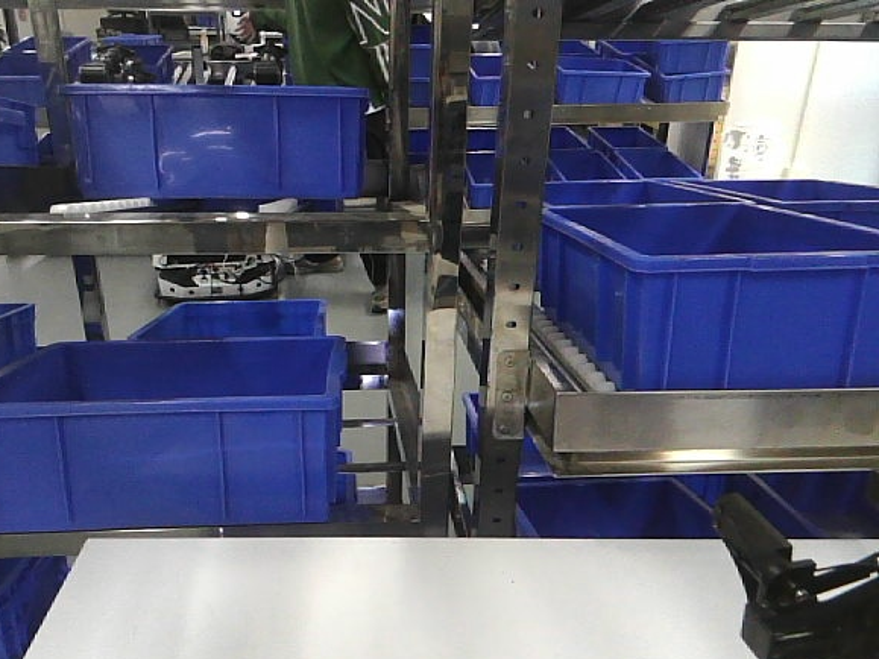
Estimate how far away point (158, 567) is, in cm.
82.2
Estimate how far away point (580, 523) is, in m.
1.46
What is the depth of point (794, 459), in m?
0.87
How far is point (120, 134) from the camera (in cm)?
118.5
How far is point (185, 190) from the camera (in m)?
1.19
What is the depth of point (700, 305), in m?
0.81
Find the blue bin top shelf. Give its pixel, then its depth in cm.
(129, 140), 119.3 cm
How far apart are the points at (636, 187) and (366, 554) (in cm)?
118.8
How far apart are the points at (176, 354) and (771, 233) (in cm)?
94.0
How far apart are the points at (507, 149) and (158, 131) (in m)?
0.63
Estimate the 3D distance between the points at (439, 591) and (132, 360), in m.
0.70
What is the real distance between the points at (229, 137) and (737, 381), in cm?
82.1
